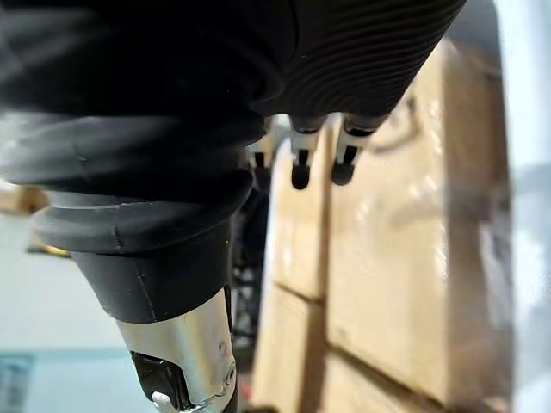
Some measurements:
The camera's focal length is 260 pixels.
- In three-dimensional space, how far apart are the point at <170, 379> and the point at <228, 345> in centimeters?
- 2.3 cm
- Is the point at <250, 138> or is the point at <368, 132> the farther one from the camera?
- The point at <368, 132>
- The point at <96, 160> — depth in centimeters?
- 4.9 cm
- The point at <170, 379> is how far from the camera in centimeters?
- 9.2 cm
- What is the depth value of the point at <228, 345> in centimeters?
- 10.5 cm
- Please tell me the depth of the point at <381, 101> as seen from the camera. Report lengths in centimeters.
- 9.5 cm
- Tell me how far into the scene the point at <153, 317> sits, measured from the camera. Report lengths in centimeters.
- 7.6 cm
